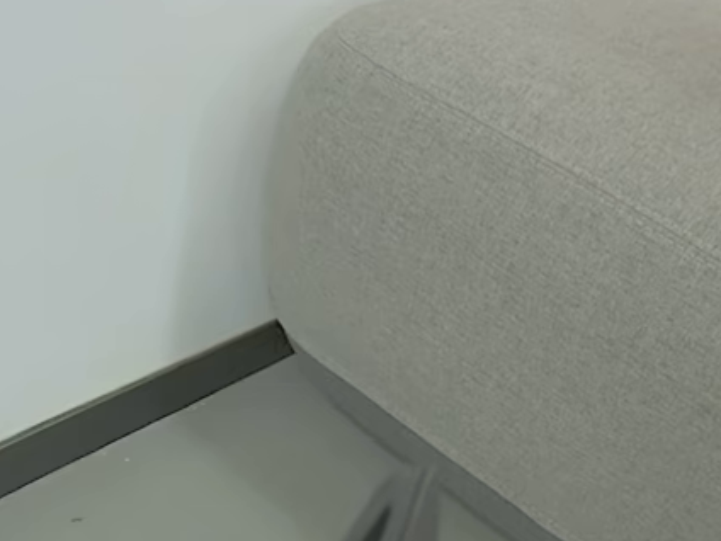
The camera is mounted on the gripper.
Tell me how far into the scene pixel (99, 259) sits, measured from the camera. A rough figure will do.
The depth is 25in.
How much distance separates the camera from pixel (633, 104)? A rough figure will do.
18in, roughly.
Looking at this photo, what's the depth of pixel (339, 218)? A rough figure will do.
I'd say 22in.
Estimate the distance between the camera and pixel (692, 519). A rough figure will do.
Estimated at 16in.
Give an estimate of the distance between pixel (596, 189) and pixel (339, 218). A rough figure will do.
Just about 7in.
How far off is pixel (461, 31) from whoever took this picture? A rough figure will do.
Pixel (461, 31) sits about 21in away.
How far is pixel (652, 448) from me, looking through this camera? A rough figure will do.
Estimated at 16in.
